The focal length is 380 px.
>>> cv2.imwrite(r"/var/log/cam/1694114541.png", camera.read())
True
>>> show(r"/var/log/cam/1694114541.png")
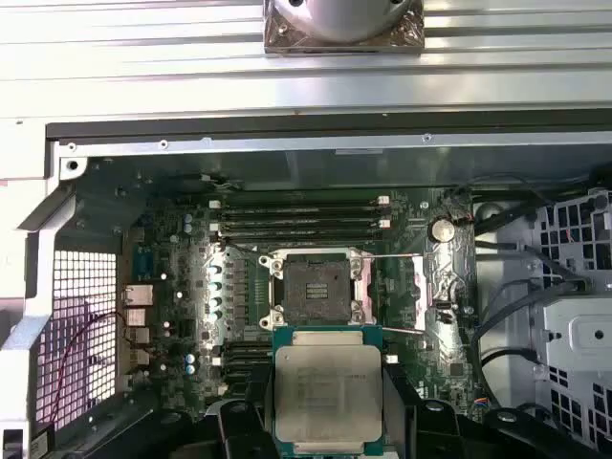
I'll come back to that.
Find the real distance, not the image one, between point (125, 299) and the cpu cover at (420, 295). Straight line: 25.2 centimeters.
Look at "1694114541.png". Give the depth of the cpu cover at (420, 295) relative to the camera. The cpu cover at (420, 295) sits about 33.6 centimeters away.
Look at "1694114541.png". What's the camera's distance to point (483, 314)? Maybe 32.8 centimeters.
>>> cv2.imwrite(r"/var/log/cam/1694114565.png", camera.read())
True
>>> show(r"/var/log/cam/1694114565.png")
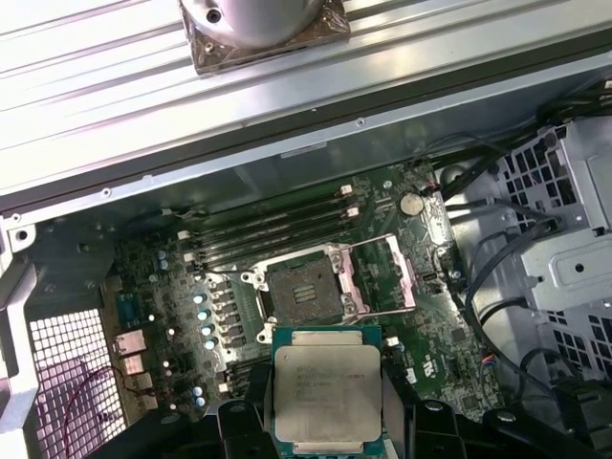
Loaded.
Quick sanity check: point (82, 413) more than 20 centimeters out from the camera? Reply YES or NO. YES
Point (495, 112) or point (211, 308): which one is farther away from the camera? The farther one is point (211, 308).
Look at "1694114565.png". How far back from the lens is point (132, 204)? Somewhere near 26.0 centimeters.
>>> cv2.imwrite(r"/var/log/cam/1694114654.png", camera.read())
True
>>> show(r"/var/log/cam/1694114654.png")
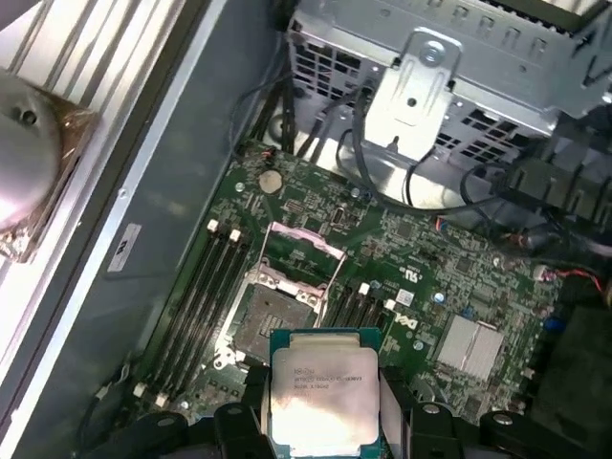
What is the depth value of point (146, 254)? 25.2 centimeters or so.
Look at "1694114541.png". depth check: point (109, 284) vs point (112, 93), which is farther Point (112, 93) sits farther back.
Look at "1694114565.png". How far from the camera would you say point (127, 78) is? Point (127, 78) sits about 38.1 centimeters away.
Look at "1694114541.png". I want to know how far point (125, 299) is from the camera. Around 31.2 centimeters.
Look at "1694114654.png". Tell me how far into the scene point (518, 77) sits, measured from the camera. I'd estimate 25.2 centimeters.
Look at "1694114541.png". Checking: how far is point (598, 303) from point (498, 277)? Roughly 9.8 centimeters.
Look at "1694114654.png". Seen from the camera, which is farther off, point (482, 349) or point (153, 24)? I think point (153, 24).
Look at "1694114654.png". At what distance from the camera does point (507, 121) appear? Estimated at 25.8 centimeters.
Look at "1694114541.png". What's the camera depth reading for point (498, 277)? The depth is 34.9 centimeters.
